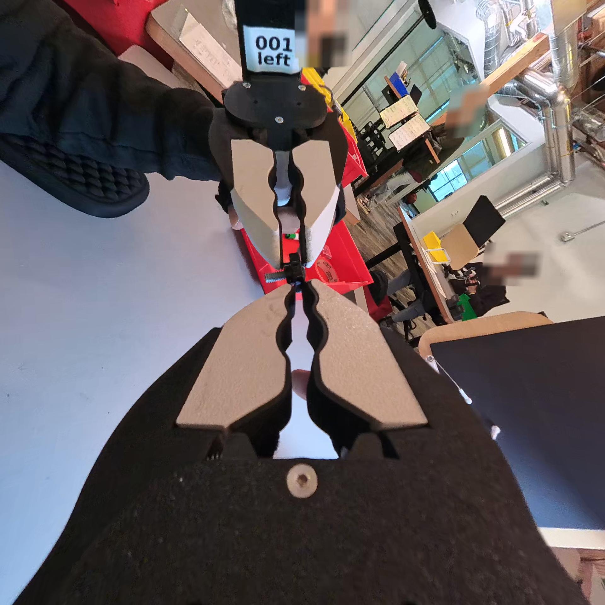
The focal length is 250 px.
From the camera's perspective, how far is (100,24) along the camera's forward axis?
1.697 feet

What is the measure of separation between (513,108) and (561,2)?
241.2 centimetres

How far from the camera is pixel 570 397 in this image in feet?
1.317

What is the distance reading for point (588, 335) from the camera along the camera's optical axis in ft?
1.434

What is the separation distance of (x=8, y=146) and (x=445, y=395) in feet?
1.445

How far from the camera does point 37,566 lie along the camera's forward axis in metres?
0.180

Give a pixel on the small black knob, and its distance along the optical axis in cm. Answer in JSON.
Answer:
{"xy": [294, 270], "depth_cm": 13.8}

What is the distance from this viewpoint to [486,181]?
14.511 ft

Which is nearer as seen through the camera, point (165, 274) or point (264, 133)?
point (264, 133)

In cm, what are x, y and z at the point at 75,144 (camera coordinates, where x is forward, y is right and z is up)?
(26.0, -23.2, 16.2)

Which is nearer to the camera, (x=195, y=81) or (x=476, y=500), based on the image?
(x=476, y=500)

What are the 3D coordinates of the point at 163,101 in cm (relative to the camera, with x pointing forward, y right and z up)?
(24.9, -13.6, 19.7)

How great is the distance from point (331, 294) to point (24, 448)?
27.2 centimetres

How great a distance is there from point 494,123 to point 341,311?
261.41 inches

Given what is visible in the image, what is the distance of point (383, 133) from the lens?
376.6cm

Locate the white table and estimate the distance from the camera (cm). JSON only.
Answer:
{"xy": [98, 294], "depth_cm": 28.1}

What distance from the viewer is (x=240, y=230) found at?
510 millimetres

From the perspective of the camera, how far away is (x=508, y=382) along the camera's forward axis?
44.1 centimetres

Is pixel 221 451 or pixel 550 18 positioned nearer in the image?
pixel 221 451
